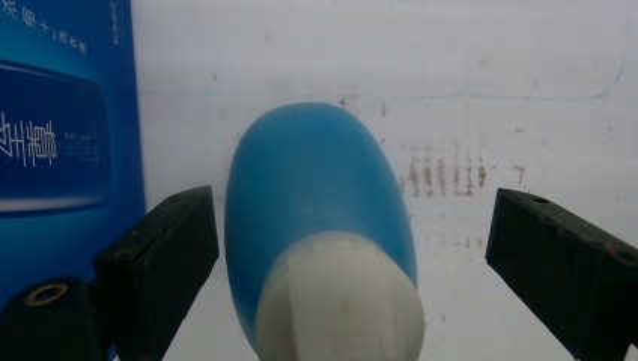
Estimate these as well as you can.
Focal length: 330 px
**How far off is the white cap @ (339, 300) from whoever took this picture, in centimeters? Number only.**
6

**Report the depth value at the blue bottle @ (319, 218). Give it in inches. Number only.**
3

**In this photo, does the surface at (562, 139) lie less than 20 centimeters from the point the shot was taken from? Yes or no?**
no

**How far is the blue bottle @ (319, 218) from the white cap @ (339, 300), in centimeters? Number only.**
2

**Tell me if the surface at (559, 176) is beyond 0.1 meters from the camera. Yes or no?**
yes

